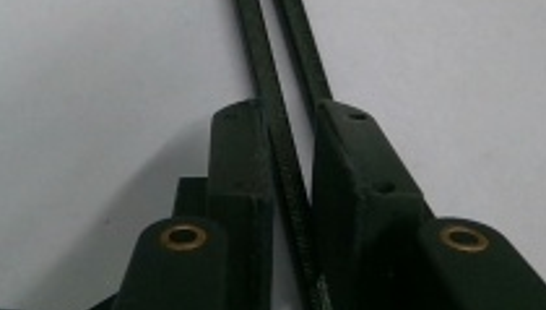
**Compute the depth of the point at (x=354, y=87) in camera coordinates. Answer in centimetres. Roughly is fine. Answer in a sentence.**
The depth of the point at (x=354, y=87) is 12 centimetres.

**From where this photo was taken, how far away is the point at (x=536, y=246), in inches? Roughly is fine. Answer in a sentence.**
From where the picture was taken, the point at (x=536, y=246) is about 5 inches away.

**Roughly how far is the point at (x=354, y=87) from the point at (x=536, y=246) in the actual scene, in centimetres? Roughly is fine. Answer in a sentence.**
The direct distance between the point at (x=354, y=87) and the point at (x=536, y=246) works out to 5 centimetres.

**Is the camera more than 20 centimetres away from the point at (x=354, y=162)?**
no

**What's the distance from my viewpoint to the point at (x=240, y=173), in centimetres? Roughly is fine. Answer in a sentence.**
From where the picture was taken, the point at (x=240, y=173) is about 8 centimetres away.

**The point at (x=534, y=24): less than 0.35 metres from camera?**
yes

